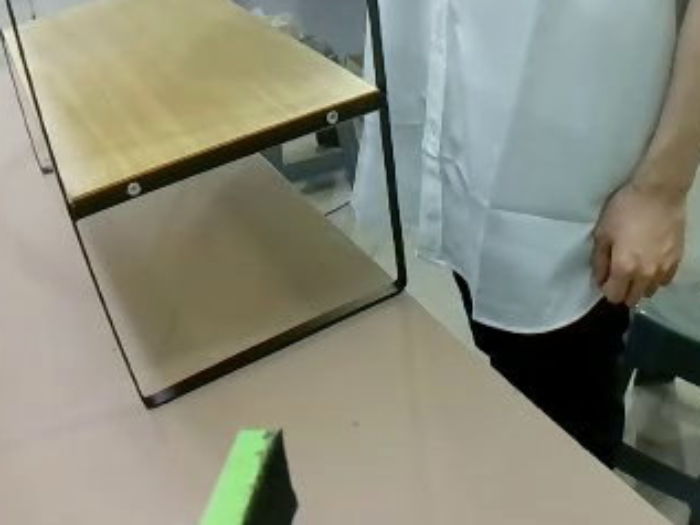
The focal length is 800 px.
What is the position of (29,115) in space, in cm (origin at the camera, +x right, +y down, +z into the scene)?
(-40.9, -17.7, 94.2)

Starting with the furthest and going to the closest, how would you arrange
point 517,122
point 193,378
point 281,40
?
1. point 517,122
2. point 281,40
3. point 193,378

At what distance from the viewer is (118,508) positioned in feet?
1.498

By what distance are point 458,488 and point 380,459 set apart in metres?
0.052

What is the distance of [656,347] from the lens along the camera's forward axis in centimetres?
117.6

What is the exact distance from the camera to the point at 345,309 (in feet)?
1.899

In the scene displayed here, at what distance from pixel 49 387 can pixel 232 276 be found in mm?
172

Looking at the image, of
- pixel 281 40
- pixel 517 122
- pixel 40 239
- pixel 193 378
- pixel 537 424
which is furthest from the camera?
pixel 40 239

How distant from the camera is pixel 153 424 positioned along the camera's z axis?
0.511m

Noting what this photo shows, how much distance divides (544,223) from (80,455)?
1.433 feet

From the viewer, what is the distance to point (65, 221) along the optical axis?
72.8cm

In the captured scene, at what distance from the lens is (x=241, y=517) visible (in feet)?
0.390

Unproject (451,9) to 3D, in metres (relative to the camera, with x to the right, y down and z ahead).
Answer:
(0.086, -0.221, 0.668)

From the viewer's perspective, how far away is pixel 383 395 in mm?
510

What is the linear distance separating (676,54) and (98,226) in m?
0.527

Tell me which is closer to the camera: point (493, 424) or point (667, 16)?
point (493, 424)

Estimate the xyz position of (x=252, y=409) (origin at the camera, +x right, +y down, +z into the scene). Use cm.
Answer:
(-6.5, 9.6, 51.4)

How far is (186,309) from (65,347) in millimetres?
99

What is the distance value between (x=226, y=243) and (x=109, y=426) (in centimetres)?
21.3

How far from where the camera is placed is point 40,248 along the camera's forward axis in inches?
27.51

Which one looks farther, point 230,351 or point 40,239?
point 40,239

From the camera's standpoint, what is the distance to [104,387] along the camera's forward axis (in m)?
0.544
